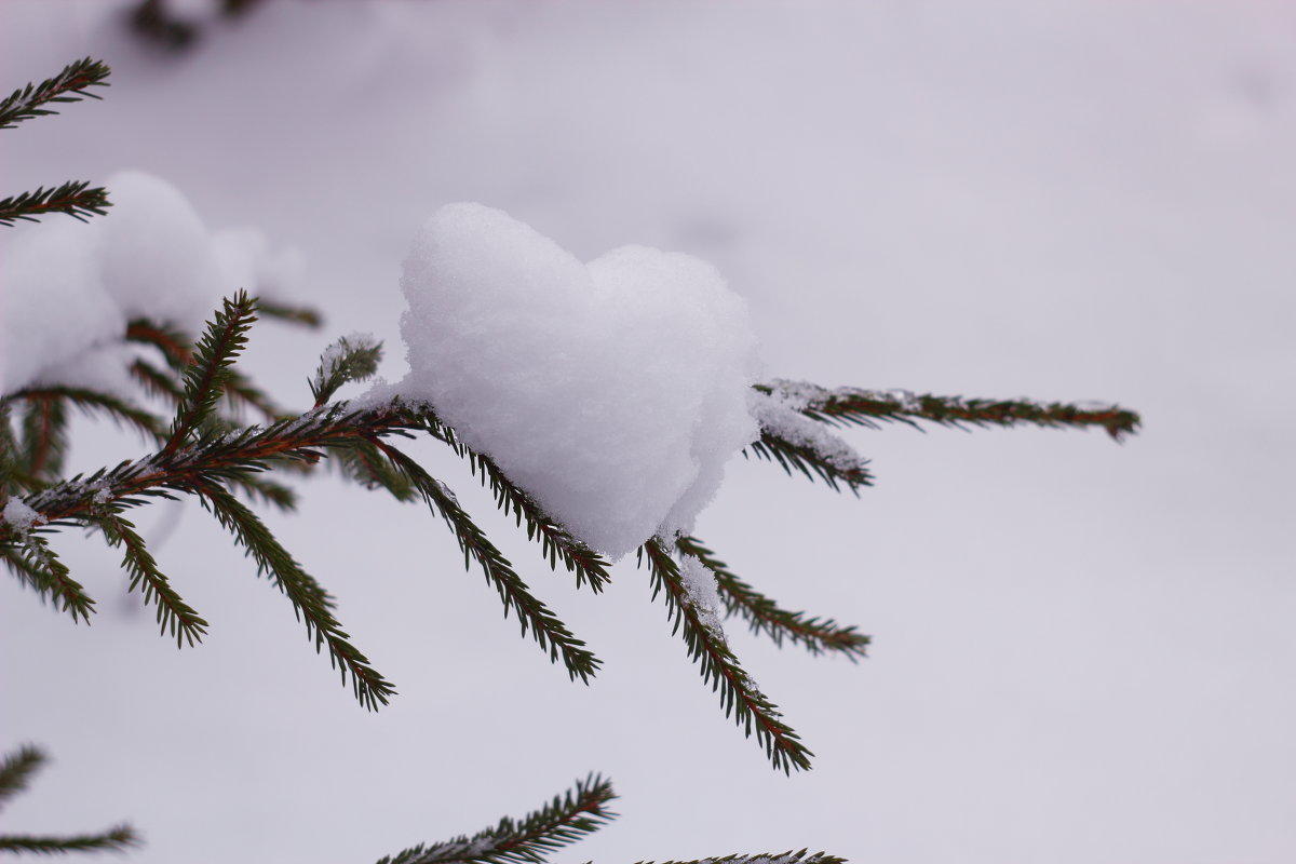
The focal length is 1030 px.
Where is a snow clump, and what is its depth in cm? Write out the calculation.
Pixel: (581, 369)
Edge pixels: (407, 258), (724, 466)
Apparent span = √((724 − 407)² + (466 − 258)²) = 379 px
Physical span ≈ 11.8 cm
Distance from the camera = focal length × physical span ÷ apparent span = 1030 × 11.8 ÷ 379 = 32.1 cm
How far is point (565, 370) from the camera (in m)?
0.319
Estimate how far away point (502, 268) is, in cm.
32.3
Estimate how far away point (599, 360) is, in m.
0.321
